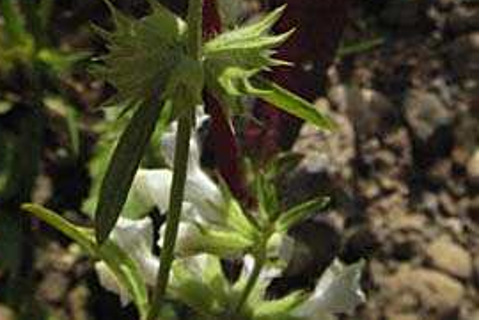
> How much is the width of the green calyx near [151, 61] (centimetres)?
1.2 centimetres, roughly.
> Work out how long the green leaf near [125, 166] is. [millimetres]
19 millimetres.
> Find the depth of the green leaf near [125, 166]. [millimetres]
Roughly 239 millimetres from the viewpoint.
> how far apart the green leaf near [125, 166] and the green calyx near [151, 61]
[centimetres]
The distance is about 1.4 centimetres.
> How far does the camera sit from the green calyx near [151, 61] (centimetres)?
23.6 centimetres, roughly.
